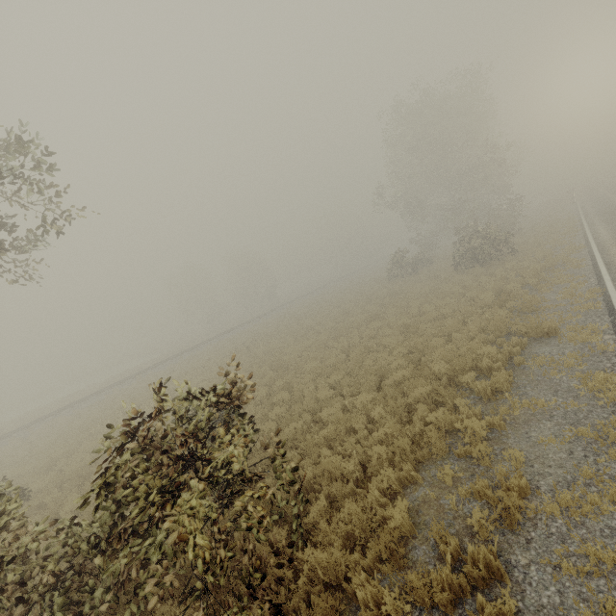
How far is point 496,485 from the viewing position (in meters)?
5.27

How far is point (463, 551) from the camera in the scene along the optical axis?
448 centimetres

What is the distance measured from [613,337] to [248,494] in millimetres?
9853

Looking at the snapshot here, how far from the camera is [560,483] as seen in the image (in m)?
4.90

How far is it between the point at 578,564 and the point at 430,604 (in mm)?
1902

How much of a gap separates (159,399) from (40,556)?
11.9 feet

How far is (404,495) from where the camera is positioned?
234 inches

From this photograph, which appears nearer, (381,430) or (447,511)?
(447,511)

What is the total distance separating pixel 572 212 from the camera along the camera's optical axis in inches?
1334

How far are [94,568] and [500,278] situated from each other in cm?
1854

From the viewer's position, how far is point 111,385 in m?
31.6

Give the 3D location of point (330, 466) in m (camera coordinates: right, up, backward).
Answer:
(0.49, -3.45, -6.71)

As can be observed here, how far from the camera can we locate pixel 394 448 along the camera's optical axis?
6758mm

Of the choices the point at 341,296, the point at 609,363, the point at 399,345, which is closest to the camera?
the point at 609,363

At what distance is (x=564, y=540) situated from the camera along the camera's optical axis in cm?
413

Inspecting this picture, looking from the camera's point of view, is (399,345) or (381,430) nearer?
(381,430)

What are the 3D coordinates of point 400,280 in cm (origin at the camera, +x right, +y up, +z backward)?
(929, 274, -3081)

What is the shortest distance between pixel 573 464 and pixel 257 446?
7159 mm

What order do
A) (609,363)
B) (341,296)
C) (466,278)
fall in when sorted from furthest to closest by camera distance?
(341,296), (466,278), (609,363)
